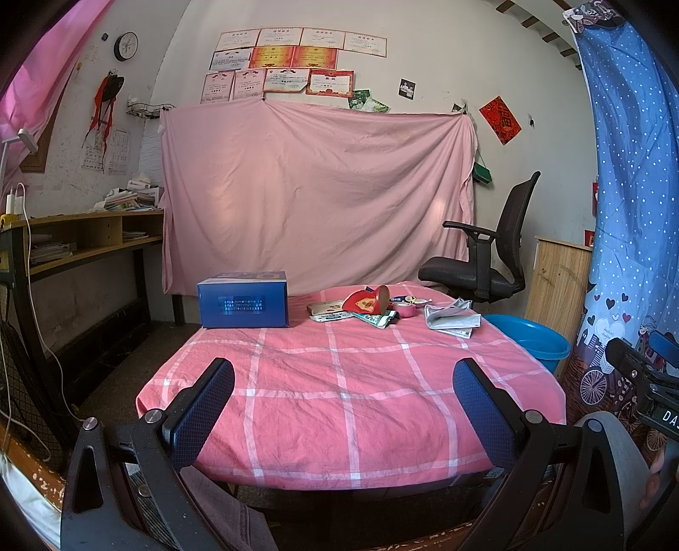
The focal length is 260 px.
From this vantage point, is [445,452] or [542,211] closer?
[445,452]

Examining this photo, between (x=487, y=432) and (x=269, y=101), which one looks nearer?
(x=487, y=432)

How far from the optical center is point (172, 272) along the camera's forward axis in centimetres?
119.7

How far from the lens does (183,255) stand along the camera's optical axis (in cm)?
123.6

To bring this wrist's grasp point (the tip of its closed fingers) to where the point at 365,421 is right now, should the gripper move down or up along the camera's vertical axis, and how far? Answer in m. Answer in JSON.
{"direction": "down", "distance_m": 0.101}

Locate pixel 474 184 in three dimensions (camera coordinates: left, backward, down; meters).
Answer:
(-0.873, -1.453, -0.667)

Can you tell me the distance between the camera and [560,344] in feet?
1.575

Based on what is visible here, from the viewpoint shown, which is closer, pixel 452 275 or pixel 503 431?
pixel 503 431

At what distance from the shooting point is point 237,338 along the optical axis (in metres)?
0.351

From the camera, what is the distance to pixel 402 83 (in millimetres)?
1242

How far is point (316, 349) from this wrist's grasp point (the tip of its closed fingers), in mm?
230

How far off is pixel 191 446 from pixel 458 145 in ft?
5.748

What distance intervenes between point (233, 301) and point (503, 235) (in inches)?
44.66

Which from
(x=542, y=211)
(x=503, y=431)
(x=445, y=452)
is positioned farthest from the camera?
(x=542, y=211)

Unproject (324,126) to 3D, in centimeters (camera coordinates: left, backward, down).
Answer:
(8.9, -125.4, -88.5)

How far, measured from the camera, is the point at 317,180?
4.344 ft

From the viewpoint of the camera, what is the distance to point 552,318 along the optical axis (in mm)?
776

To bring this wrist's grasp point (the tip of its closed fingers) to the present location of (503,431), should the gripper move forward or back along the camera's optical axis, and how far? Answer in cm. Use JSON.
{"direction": "back", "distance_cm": 7.1}

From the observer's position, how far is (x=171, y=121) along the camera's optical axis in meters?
1.044

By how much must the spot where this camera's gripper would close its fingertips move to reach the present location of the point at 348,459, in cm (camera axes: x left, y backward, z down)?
(-0.8, -7.9, 13.2)

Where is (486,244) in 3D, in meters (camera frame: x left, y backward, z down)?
(-0.528, -0.832, -0.151)

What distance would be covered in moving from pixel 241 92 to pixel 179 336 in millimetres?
1495

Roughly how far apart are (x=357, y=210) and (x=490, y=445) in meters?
1.410

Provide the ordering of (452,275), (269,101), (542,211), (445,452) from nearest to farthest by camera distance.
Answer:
(445,452), (452,275), (269,101), (542,211)

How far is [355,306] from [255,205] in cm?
108.0

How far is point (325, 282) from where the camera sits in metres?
1.458

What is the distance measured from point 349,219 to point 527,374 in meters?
1.233
